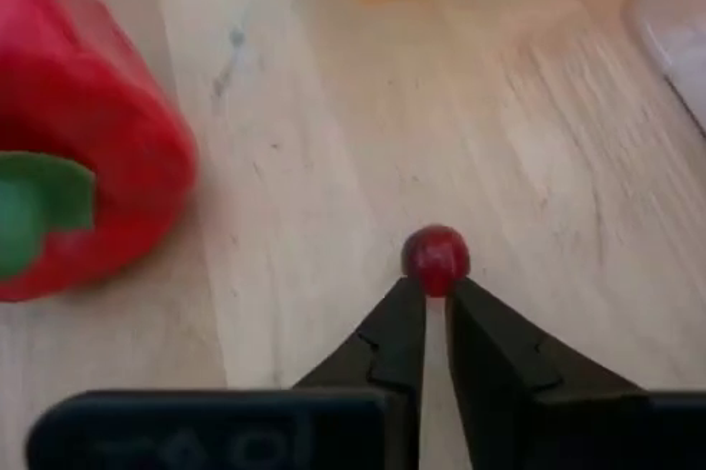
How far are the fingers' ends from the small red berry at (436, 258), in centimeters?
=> 0.8
